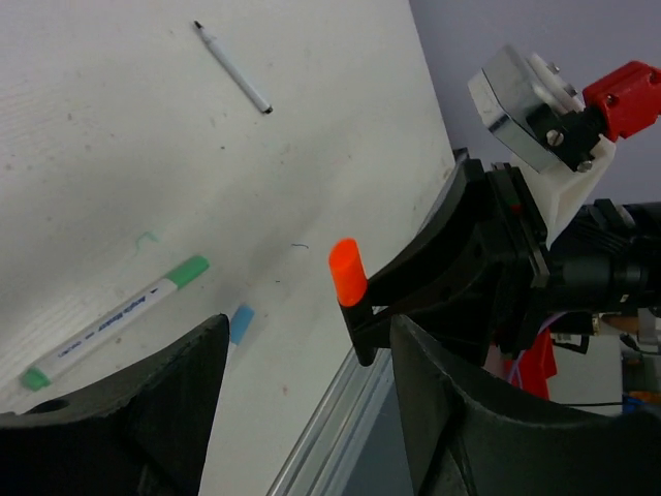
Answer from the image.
Input: So is the green-ended pen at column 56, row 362 left of the fingers, or right of them?
Output: Left.
Input: What is the fingertip distance to the small green cap at column 193, row 266? No need to be exact.
Output: 16 cm.
Input: How far must the end effector move forward until its tips are level with the green-ended pen? No need to be exact.
Output: 2 cm.
